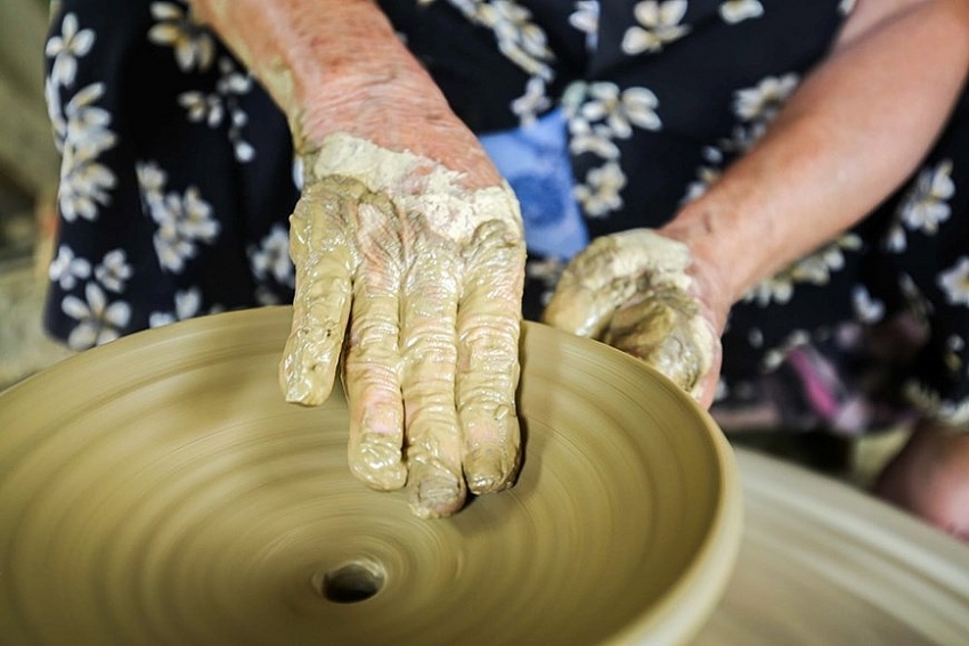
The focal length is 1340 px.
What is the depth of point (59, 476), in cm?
51.9
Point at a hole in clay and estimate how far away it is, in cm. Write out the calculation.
Location: (351, 583)
Edge pixels: (320, 589), (382, 577)
Size in the image = √((382 - 320)² + (589 - 577)²) = 63 px
Physical size ≈ 2.5 cm
Depth = focal length · physical size / size in the image = 1340 · 2.5 / 63 = 53.2 cm
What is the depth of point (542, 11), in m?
0.703
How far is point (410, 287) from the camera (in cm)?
54.7
